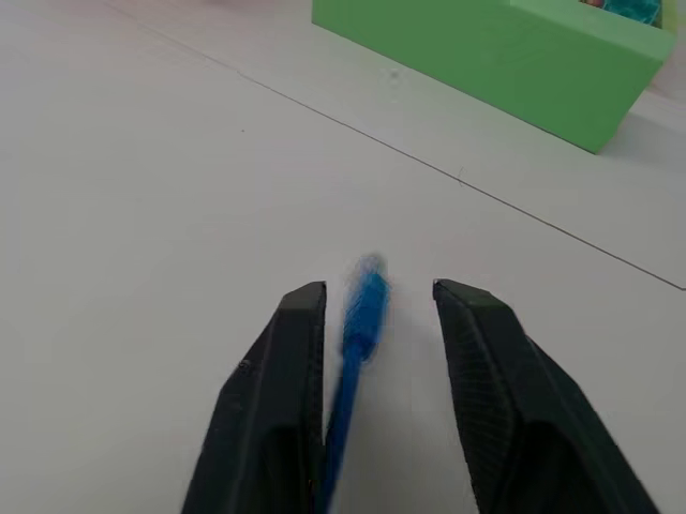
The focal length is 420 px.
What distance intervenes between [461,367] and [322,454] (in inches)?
1.17

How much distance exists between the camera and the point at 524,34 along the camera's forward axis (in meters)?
0.20

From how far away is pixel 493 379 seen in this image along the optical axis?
64 millimetres

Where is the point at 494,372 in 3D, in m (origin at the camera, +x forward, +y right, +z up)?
(0.064, 0.024, -0.018)

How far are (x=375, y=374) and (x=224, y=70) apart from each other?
7.39 inches

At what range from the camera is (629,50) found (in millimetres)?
186

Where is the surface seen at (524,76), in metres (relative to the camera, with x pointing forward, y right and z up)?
(0.216, 0.096, 0.093)

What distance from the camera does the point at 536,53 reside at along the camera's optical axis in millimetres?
207

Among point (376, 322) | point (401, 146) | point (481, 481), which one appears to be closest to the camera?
point (481, 481)

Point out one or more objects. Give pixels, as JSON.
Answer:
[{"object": "blue Ethernet cable", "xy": [359, 322]}]

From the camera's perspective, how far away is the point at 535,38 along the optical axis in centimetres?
20.3

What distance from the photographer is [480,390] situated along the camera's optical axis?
0.227ft

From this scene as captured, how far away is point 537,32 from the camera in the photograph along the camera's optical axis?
202mm

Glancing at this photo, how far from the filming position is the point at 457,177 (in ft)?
0.62

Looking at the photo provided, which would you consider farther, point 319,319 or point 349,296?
point 349,296

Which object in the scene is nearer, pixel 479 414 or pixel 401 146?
pixel 479 414
